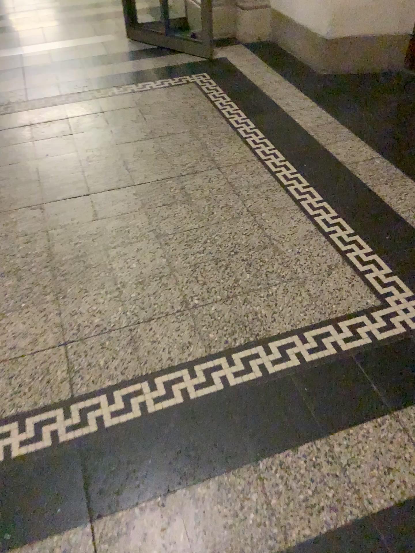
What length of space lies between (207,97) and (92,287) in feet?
5.44

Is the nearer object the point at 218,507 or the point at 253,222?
the point at 218,507

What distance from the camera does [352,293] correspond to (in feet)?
5.06

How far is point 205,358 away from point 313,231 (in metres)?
0.73

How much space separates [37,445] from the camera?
1.19 m

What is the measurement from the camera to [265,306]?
1.51 metres

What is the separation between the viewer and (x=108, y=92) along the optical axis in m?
2.87

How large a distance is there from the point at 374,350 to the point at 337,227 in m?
0.60

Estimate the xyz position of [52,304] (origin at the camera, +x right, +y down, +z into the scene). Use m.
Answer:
(-0.53, 0.12, 1.56)

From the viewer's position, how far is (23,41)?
3.66 m

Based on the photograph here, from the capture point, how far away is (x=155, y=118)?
8.46 ft

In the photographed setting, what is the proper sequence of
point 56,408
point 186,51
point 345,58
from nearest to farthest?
1. point 56,408
2. point 345,58
3. point 186,51

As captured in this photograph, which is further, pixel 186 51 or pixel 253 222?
pixel 186 51

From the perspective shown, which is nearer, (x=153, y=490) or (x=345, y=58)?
(x=153, y=490)

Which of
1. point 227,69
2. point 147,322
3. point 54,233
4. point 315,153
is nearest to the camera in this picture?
point 147,322

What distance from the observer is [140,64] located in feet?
10.5

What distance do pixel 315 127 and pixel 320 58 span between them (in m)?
0.78

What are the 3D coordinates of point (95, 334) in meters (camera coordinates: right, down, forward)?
(-0.35, 0.20, 1.46)

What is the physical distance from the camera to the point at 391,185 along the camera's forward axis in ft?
6.57

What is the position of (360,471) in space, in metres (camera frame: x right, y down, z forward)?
(0.37, 0.49, 1.11)

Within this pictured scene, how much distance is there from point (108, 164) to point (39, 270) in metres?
0.75

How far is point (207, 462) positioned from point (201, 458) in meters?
0.02

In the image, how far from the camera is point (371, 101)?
264 cm
